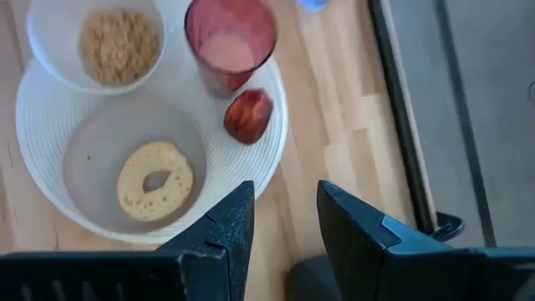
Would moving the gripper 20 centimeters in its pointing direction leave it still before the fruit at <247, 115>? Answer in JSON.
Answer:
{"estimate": true}
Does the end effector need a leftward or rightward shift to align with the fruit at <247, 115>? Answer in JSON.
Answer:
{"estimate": "left"}
